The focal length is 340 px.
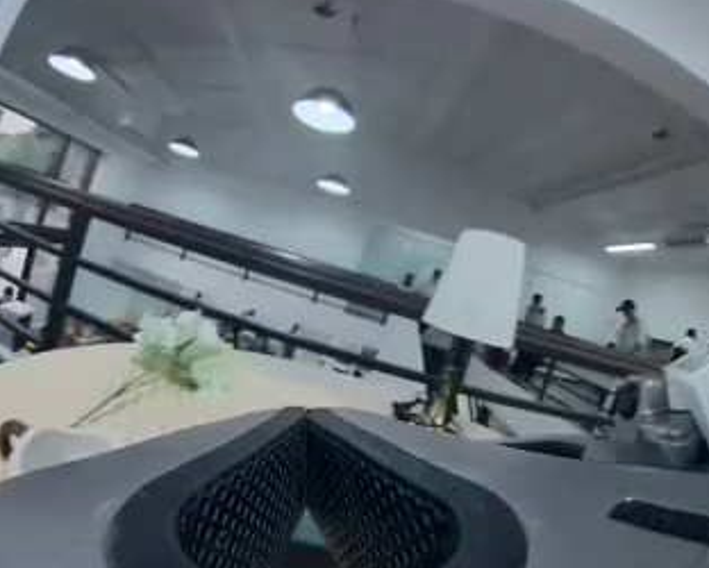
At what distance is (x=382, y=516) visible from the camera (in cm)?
7.6

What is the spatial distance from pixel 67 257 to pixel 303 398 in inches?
38.43

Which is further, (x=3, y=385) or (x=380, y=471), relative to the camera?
(x=3, y=385)

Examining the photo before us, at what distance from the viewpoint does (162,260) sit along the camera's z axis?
18.780ft

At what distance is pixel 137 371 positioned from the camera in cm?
45.4

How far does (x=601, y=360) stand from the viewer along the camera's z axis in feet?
3.45

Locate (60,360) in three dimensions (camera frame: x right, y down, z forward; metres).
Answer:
(-0.406, 0.121, 0.377)

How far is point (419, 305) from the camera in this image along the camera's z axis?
100.4 cm

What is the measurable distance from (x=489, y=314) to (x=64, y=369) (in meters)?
0.63

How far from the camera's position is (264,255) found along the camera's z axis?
3.185 feet

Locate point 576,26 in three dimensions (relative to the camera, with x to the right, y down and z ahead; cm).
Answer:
(90.1, -94.8, 102.3)

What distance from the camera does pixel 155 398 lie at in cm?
41.4

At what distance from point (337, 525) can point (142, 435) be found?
1.162 feet

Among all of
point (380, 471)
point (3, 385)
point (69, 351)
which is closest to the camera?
point (380, 471)

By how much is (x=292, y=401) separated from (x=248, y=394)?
0.08 metres

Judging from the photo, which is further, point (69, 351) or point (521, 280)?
point (521, 280)

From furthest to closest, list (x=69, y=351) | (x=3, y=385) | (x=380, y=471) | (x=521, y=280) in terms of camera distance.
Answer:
(x=521, y=280)
(x=69, y=351)
(x=3, y=385)
(x=380, y=471)

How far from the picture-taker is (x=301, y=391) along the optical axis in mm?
641

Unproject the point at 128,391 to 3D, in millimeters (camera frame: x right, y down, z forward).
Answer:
(-298, 155, 398)

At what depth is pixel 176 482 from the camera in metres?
0.06

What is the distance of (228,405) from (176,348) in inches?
4.57
